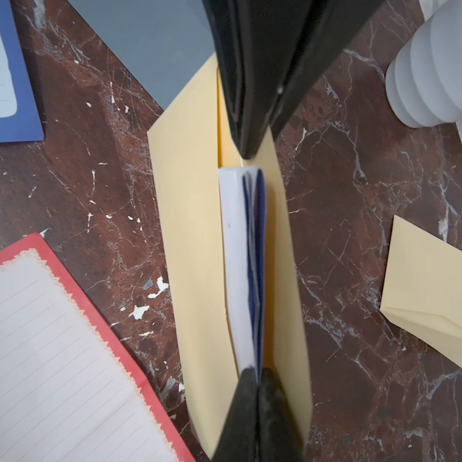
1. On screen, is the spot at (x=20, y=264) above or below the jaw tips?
above
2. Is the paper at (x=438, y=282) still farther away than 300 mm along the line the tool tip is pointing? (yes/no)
no
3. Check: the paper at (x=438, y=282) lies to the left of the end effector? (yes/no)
no
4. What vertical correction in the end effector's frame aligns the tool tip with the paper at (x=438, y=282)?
down: 124 mm
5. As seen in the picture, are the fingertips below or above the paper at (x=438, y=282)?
below
